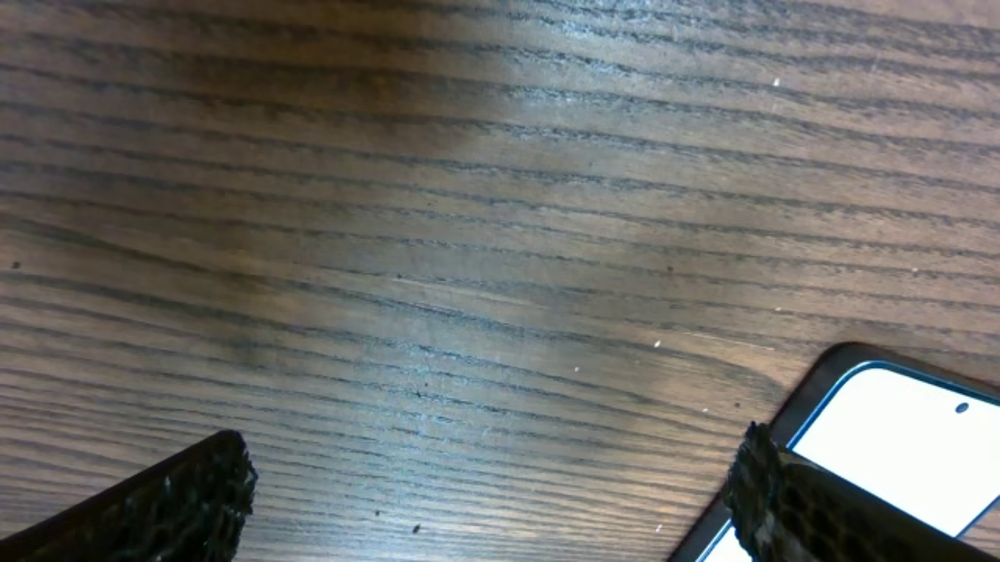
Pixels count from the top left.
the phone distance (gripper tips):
0.100 m
